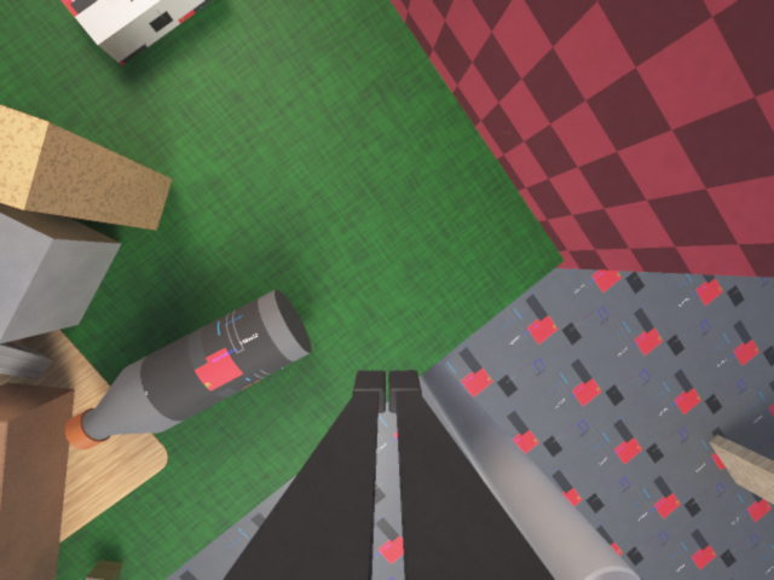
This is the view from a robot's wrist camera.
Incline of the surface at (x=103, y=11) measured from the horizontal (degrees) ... 0
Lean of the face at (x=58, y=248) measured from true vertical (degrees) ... 0
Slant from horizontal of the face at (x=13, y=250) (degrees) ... 0
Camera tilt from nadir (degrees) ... 8
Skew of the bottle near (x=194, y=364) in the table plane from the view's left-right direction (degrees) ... 27
